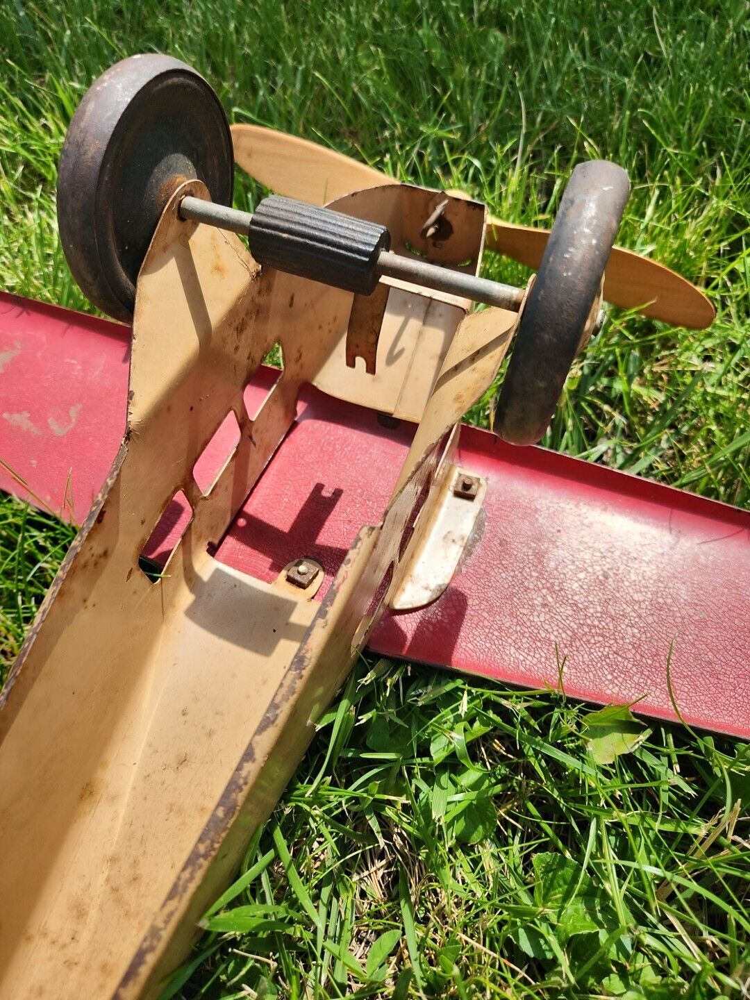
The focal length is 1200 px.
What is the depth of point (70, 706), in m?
0.306
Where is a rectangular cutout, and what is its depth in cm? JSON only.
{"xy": [165, 537], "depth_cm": 35.1}
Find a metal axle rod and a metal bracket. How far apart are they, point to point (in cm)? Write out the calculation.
Metal axle rod: at (339, 250), depth ≈ 30.9 cm
Metal bracket: at (441, 536), depth ≈ 35.9 cm
Gap across the image ≈ 8.1 cm
Depth gap = 35.9 - 30.9 = 5.0 cm
Straight-line distance = √(gap across the image² + depth gap²) = √(8.1² + 5.0²) = 9.5 cm
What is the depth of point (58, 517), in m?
0.366
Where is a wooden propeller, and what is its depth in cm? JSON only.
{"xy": [500, 237], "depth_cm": 38.7}
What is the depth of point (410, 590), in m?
0.341
